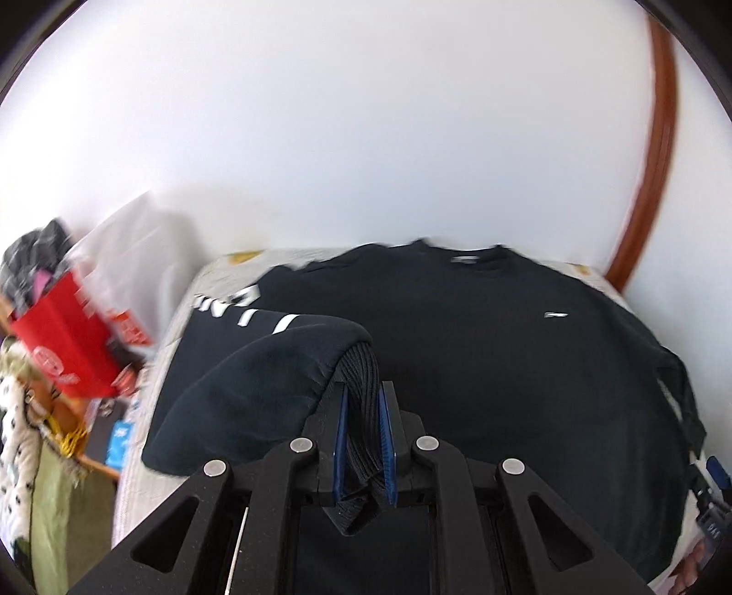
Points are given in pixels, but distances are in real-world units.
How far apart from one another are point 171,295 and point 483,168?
0.589 meters

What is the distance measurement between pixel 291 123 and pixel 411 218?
256 mm

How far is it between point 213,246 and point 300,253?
175 millimetres

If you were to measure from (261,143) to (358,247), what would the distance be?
23.3 centimetres

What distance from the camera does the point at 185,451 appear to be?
6.80 inches

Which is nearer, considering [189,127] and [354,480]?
[354,480]

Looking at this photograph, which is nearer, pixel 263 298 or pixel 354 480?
pixel 354 480

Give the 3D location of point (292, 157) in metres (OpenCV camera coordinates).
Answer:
(-0.106, -0.249, 0.375)

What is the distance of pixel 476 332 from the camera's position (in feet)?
1.088

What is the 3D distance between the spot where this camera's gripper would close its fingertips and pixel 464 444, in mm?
163

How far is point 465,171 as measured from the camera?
40.1 cm

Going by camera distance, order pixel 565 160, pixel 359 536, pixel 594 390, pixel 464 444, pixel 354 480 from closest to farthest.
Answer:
pixel 354 480 → pixel 359 536 → pixel 464 444 → pixel 594 390 → pixel 565 160

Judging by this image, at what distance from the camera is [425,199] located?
436 mm

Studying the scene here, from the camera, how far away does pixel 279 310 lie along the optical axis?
0.345 meters

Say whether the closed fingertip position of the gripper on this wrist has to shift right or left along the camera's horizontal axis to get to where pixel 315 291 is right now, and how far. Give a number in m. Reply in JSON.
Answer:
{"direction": "left", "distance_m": 0.060}

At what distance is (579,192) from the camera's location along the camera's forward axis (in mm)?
409

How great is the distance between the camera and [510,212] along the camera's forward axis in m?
0.450

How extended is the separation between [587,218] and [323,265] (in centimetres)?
58.1

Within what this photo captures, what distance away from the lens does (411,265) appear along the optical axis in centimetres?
41.8

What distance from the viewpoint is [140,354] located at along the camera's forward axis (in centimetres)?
44.8

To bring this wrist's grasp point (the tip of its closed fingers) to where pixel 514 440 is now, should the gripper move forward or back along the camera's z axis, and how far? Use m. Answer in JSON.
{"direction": "forward", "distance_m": 0.102}

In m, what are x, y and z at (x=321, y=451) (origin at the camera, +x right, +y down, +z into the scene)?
(-0.012, 0.040, 0.078)

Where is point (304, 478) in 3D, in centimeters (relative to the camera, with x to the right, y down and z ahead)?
(-1.6, 4.5, 6.9)

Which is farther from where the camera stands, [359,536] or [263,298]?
[263,298]

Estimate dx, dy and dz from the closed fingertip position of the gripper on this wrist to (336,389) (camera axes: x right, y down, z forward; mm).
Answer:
(-10, -5, -15)

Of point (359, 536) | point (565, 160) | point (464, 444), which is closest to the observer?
point (359, 536)

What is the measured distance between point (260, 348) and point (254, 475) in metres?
0.077
